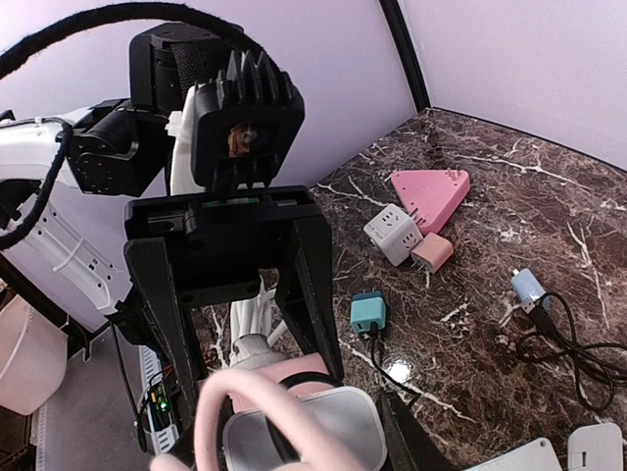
Does the white plug at (393,231) surpass 0.1 meters in width? Answer yes or no.
No.
